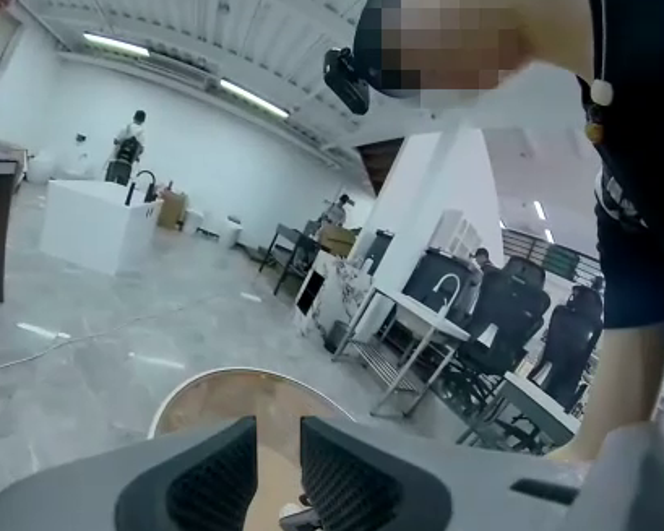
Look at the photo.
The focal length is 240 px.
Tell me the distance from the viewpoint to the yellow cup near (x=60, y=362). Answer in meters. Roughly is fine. not in this picture
